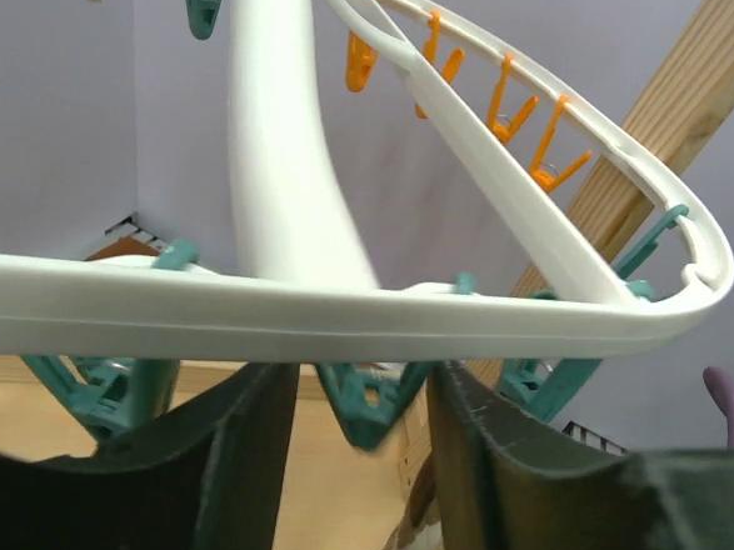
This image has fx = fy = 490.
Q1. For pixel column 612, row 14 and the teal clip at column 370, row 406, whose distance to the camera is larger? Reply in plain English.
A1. Between pixel column 612, row 14 and the teal clip at column 370, row 406, the more distant from the lens is pixel column 612, row 14.

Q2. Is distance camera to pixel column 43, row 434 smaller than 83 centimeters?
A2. yep

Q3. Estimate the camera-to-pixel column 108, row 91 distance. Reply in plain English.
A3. Looking through the camera, pixel column 108, row 91 is about 64.1 centimeters away.

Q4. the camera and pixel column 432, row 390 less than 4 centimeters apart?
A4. nope

